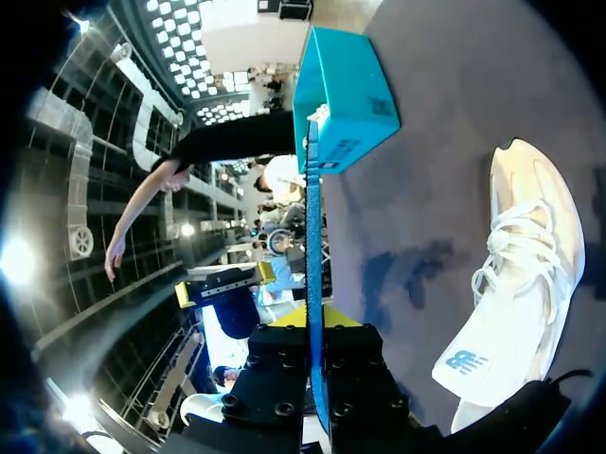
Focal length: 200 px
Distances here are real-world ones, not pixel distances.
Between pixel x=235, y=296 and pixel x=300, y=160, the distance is 50 cm.
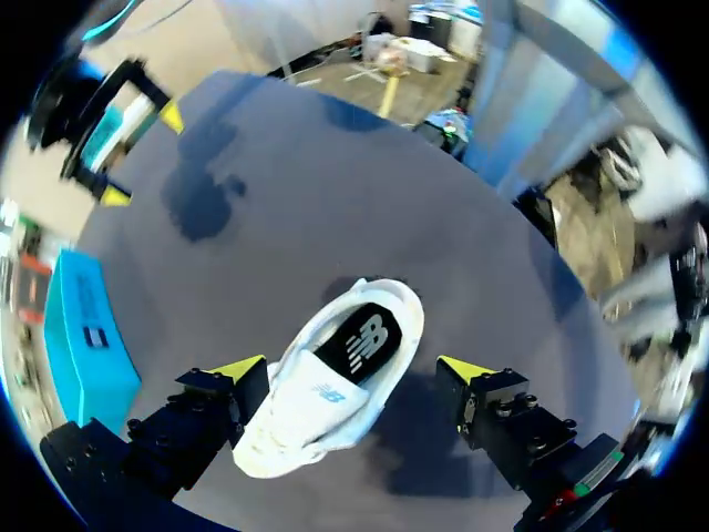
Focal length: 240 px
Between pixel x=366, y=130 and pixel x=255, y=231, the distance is 24 cm.
